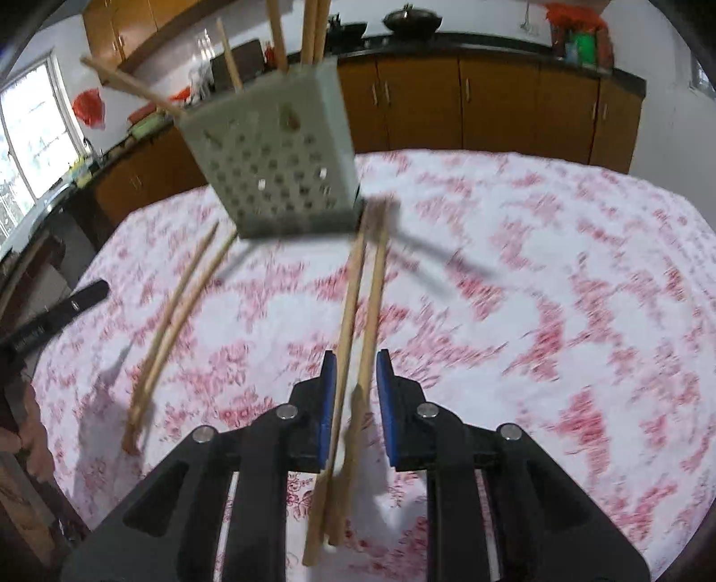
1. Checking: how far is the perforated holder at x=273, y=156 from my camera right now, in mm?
approximately 186 mm
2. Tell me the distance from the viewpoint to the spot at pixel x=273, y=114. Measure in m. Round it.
approximately 0.15 m
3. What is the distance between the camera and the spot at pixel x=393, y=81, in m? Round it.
approximately 0.98 m
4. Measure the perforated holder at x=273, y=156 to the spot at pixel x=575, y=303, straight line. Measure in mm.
approximately 248 mm
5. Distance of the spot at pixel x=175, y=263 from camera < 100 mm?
no
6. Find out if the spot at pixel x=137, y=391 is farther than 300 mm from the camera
no
